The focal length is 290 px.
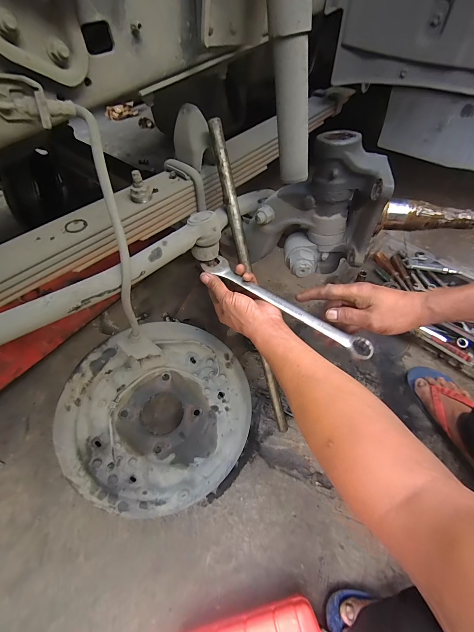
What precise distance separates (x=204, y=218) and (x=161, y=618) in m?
0.654

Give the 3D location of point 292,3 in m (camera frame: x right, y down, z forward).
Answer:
(0.064, -0.360, 0.329)

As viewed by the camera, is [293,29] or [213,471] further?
[213,471]

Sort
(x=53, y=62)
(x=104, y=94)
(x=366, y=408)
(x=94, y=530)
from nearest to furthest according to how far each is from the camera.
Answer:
(x=366, y=408), (x=53, y=62), (x=104, y=94), (x=94, y=530)

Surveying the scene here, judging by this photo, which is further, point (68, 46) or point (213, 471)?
point (213, 471)

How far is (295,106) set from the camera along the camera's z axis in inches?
15.96

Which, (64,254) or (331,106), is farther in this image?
(331,106)

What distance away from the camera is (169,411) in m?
0.683

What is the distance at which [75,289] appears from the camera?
32.4cm

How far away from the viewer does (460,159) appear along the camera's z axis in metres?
0.630

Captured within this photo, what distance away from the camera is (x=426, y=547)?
17.2 cm

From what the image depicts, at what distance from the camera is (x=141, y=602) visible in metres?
0.493

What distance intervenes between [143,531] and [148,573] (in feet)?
0.206

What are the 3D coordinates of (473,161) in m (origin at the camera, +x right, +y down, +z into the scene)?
(0.512, -0.334, 0.618)

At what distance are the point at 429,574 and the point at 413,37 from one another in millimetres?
820

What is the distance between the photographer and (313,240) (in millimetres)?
434

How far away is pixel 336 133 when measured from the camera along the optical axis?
35.6 cm

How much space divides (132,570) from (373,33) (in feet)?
3.647

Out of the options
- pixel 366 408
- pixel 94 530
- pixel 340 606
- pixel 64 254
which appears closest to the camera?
pixel 366 408

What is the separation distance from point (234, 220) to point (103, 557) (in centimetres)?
65.7

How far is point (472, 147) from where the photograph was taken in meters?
0.609

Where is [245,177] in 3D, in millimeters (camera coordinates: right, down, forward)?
(18, -298, 612)

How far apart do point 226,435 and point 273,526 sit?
18.5cm
